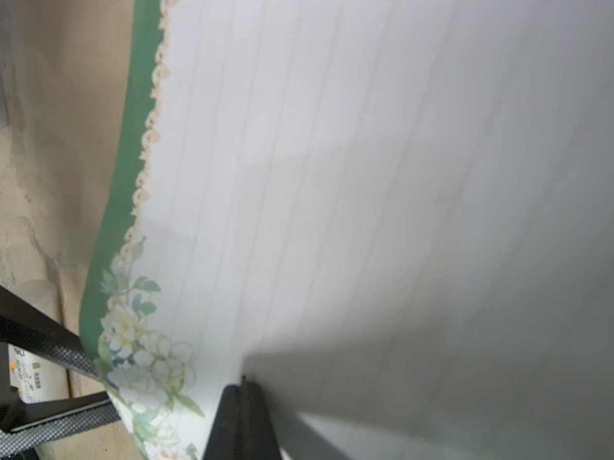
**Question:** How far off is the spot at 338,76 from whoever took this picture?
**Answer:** 6.3 cm.

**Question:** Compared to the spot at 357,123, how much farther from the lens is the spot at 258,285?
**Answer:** 2.3 cm.

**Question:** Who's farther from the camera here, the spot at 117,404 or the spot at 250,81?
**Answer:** The spot at 117,404.

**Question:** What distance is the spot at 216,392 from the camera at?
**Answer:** 10.3 cm.

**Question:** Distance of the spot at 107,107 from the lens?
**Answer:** 11.0 cm.

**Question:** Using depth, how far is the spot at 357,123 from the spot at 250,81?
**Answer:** 2.5 cm.

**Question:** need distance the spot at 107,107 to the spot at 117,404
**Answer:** 9.9 cm.

